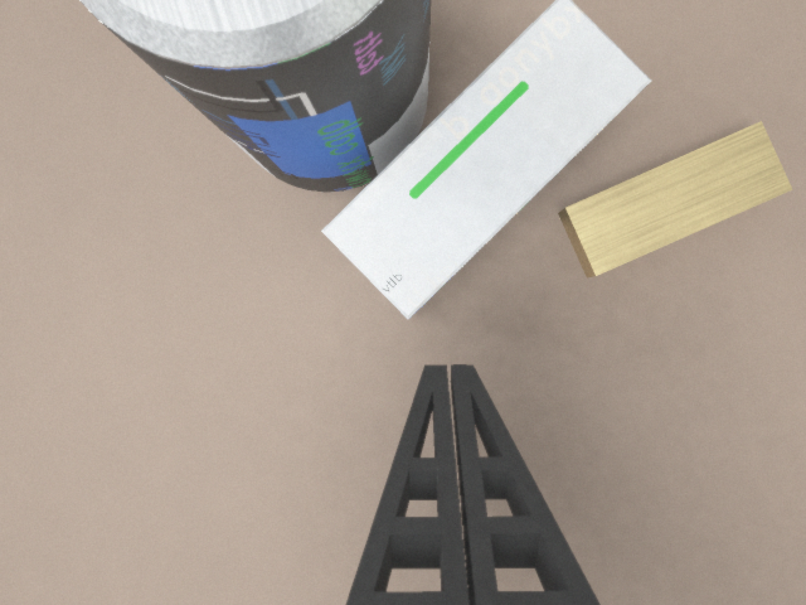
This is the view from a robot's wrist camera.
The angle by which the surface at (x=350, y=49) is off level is 90°.
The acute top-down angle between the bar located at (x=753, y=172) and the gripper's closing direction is 23°.
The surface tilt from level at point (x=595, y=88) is 0°.
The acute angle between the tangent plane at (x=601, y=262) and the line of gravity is 90°.
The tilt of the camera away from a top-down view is 2°.
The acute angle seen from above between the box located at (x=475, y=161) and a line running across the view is 44°.
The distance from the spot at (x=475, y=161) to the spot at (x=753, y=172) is 0.099 metres.
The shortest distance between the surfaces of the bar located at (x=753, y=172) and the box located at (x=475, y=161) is 0.009 metres.
